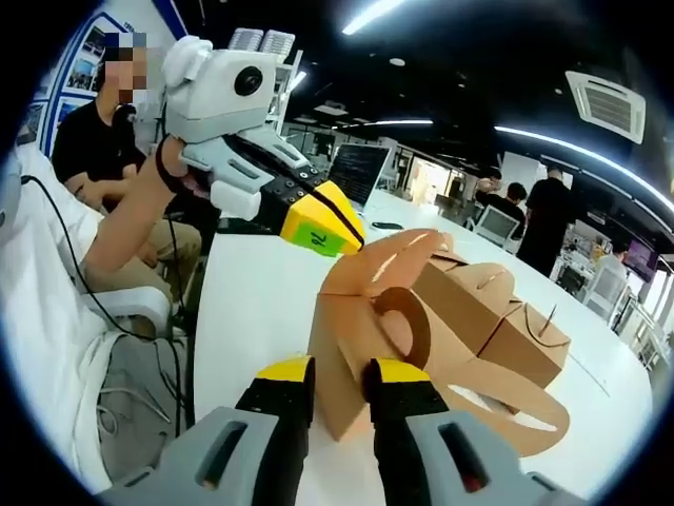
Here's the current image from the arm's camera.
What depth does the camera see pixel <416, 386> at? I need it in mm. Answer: 77 mm
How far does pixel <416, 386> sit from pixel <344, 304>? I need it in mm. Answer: 68 mm
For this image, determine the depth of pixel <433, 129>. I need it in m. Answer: 4.344 m
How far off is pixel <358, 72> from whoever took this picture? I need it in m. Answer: 2.885 m
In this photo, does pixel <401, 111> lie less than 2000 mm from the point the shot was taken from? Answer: no
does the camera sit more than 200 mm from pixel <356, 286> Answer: no
